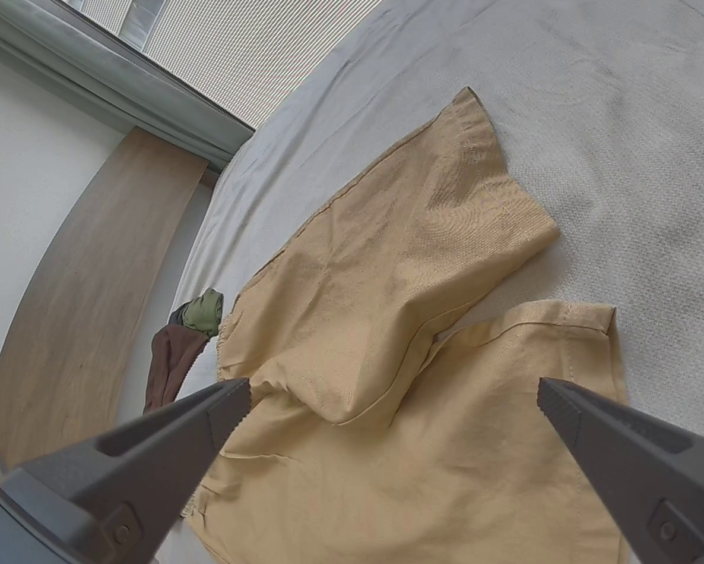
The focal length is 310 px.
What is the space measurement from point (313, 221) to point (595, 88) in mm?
329

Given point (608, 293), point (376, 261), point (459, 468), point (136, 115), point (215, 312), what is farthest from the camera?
point (136, 115)

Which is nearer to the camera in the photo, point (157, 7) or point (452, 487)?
point (452, 487)

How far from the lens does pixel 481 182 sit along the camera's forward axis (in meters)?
0.181

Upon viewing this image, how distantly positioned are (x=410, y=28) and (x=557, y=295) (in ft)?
1.746

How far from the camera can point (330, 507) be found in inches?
8.65

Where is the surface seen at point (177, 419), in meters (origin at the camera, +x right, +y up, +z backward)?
(-0.043, -0.034, -0.069)

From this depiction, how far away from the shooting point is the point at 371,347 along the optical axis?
0.587 feet

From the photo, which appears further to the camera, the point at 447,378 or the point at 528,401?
the point at 447,378

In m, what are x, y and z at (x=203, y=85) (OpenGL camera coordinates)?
(-0.647, 0.784, -1.064)

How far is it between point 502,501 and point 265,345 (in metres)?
0.290

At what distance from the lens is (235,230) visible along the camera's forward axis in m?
0.679

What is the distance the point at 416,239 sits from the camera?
0.590ft

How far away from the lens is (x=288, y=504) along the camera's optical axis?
0.260 metres

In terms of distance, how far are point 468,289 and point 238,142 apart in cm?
138.2

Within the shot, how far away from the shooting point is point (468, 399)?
155mm

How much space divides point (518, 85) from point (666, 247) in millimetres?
186

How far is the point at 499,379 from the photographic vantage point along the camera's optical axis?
0.143m

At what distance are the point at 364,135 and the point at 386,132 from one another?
46 millimetres

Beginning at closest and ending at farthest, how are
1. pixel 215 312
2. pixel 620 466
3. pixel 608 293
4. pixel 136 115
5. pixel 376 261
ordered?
pixel 620 466 < pixel 608 293 < pixel 376 261 < pixel 215 312 < pixel 136 115

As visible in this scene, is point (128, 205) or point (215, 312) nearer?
point (215, 312)

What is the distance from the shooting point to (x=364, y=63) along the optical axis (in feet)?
1.687

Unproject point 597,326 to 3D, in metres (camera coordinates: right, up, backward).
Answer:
(0.107, -0.024, -0.112)
